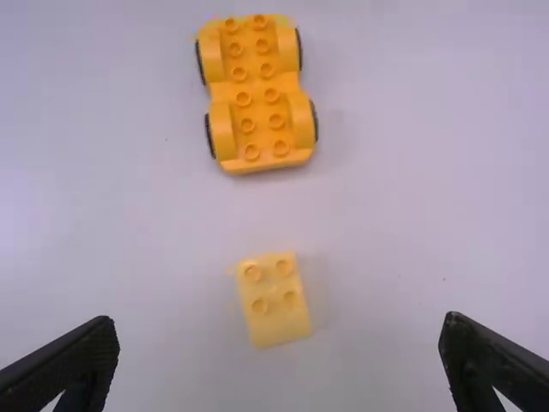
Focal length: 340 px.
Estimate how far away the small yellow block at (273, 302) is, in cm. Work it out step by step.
Actual size ≈ 4.6 cm
Opposite edges: (262, 254), (283, 342)
Apparent size = √((283 - 262)² + (342 - 254)²) = 90 px
Distance = focal length · actual size / apparent size = 340 · 4.6 / 90 = 17.4 cm
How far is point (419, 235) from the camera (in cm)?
20.2
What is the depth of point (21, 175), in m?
0.200
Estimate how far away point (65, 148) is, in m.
0.204
